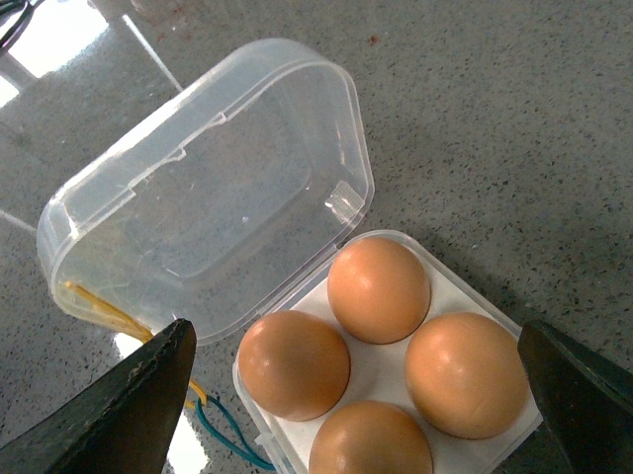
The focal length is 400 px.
Say the depth of the surface at x=374, y=220. [centimetres] Digits only. -> 23.2
Tell me by how much the surface at x=449, y=291 is farther from the camera than the surface at x=188, y=176. [centimetres] Digits only. -> 2.4
Say the depth of the surface at x=404, y=273. [centimetres] Digits only. -> 15.4
So which is further, the surface at x=366, y=17 or the surface at x=425, y=406? -> surface at x=366, y=17
Estimate the camera's range to the surface at x=572, y=328. [centimetres] Digits only. -> 16.9
The surface at x=404, y=273 from the surface at x=374, y=220, distance? [centimetres] Digits only. -> 8.2
What's the 3D distance the surface at x=572, y=328 to the surface at x=188, y=176? [centimetres] Digits only. -> 17.0
